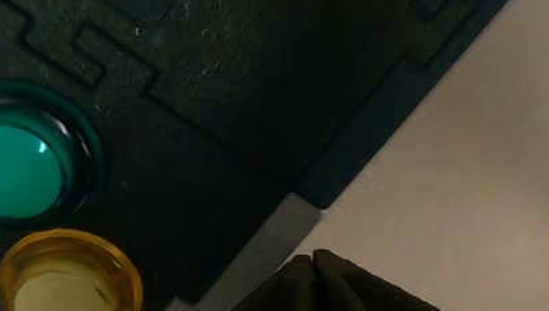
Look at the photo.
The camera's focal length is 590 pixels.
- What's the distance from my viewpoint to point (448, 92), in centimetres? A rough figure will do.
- 21 centimetres
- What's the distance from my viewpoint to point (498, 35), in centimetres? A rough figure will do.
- 20 centimetres
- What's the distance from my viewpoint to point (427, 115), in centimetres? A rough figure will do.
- 21 centimetres
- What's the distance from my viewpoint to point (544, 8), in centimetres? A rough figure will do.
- 20 centimetres
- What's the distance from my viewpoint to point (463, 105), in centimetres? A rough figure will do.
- 21 centimetres
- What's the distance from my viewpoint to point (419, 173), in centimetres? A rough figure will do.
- 22 centimetres
